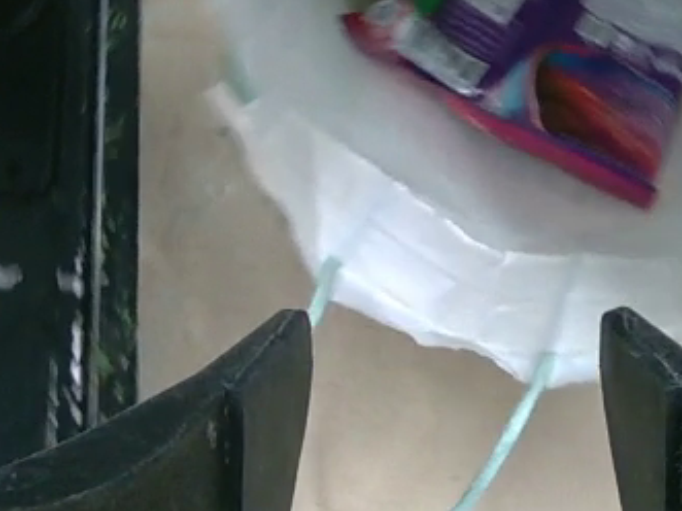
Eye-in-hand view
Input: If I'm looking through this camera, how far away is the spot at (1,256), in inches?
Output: Roughly 13.7 inches.
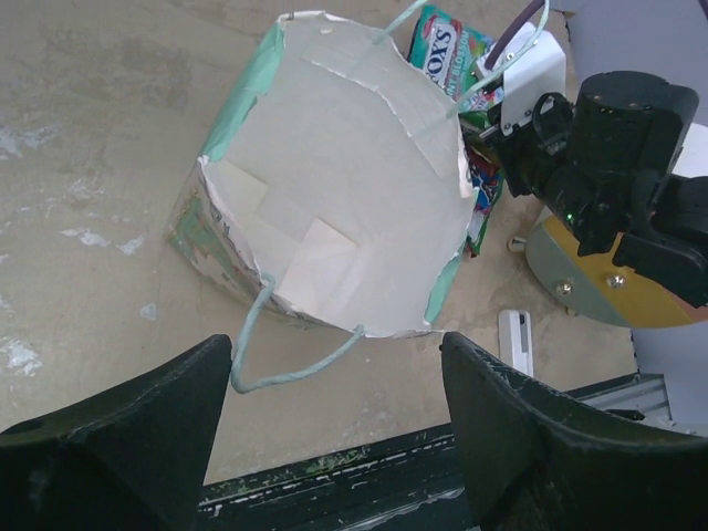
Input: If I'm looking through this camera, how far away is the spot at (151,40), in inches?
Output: Roughly 19.1 inches.
